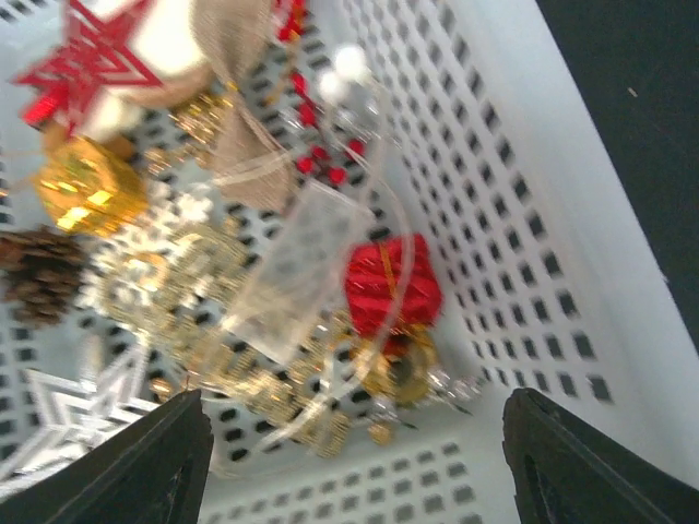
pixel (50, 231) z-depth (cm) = 21.0
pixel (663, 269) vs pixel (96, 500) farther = pixel (663, 269)
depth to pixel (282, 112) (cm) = 20.7
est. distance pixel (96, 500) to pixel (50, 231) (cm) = 19.7
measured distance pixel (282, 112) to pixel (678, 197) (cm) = 18.4
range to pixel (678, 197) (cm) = 18.5
